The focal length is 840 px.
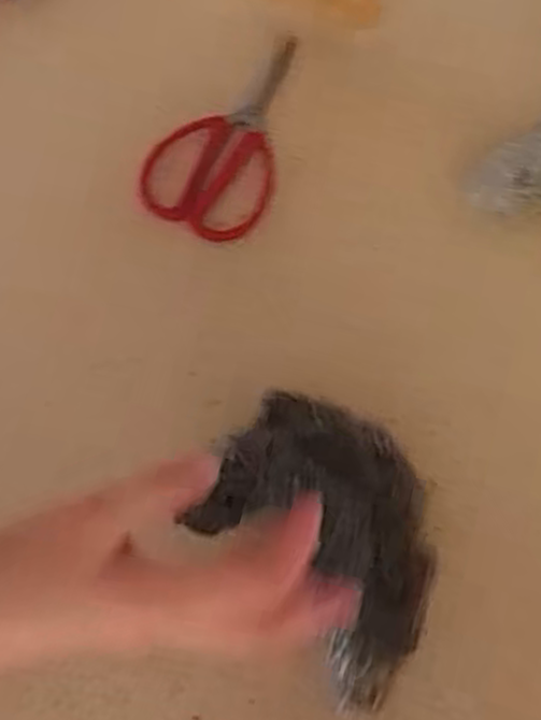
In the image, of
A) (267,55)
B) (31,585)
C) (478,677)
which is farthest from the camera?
(267,55)

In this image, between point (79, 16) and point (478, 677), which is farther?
point (79, 16)

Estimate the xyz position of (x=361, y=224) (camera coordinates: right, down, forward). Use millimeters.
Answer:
(55, -82, 491)

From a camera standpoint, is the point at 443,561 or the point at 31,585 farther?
the point at 443,561

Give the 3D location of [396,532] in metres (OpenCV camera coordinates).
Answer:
(0.063, 0.082, 0.423)

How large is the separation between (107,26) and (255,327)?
21.9 centimetres

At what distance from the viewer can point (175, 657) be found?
18.12 inches

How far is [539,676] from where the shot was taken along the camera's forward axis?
0.426m

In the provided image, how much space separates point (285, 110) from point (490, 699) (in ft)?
1.125

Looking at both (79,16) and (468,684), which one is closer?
(468,684)

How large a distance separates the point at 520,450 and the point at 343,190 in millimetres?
182

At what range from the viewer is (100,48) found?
535mm

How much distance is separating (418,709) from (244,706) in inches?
3.34

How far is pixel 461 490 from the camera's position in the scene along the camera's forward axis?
447 millimetres

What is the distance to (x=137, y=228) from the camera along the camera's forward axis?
1.776ft

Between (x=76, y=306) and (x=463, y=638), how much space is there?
0.961ft

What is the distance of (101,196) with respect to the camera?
0.542 metres

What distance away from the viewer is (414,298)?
1.569 ft

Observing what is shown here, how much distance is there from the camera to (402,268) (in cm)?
48.3

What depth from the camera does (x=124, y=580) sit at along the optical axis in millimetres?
335

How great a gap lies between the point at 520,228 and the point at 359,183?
100 mm

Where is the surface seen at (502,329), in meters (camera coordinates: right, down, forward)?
(0.131, -0.017, 0.463)

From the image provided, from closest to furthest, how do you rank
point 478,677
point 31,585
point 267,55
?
point 31,585
point 478,677
point 267,55
